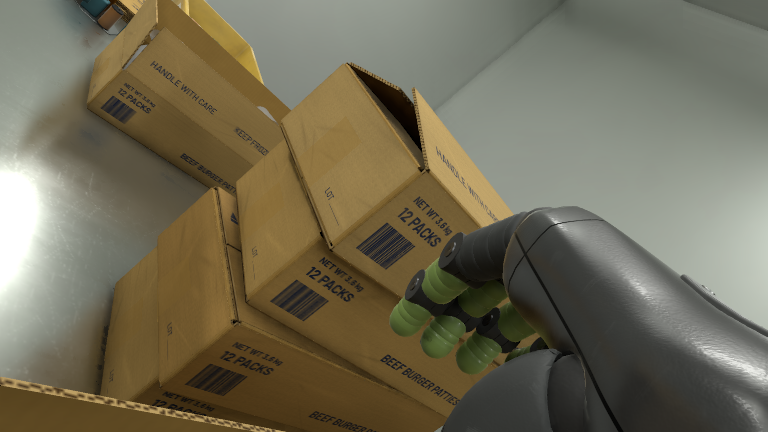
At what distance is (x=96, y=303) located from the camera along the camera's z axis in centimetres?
58.6

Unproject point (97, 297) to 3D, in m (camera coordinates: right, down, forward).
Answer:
(-0.345, 0.098, 0.593)

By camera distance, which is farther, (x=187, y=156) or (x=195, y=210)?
(x=187, y=156)

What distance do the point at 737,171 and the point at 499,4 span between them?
5.825 ft

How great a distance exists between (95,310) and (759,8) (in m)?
2.886

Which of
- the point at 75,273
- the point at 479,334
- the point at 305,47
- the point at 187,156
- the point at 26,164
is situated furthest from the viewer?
the point at 305,47

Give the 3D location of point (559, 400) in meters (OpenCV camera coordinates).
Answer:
(0.032, 0.033, 0.089)

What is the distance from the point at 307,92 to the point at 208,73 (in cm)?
229.6

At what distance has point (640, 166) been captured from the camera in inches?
92.42

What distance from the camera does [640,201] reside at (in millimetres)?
2256

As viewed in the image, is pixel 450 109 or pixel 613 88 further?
pixel 450 109

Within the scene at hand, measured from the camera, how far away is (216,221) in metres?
0.518

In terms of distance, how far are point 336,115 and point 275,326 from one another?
0.208m

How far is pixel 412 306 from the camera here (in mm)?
197

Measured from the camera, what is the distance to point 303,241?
43.5cm

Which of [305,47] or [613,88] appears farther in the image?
[305,47]

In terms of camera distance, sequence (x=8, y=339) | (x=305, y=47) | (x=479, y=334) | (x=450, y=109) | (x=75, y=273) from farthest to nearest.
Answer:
(x=450, y=109) > (x=305, y=47) > (x=75, y=273) > (x=8, y=339) > (x=479, y=334)

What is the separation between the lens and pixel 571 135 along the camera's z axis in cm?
268.4

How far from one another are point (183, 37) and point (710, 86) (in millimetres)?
2391

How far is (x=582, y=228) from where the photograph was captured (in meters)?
0.119

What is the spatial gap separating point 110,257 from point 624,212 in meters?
2.188

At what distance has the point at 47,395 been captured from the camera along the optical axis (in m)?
0.148

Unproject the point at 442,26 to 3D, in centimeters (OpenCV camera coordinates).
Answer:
(37.3, -120.9, 314.6)
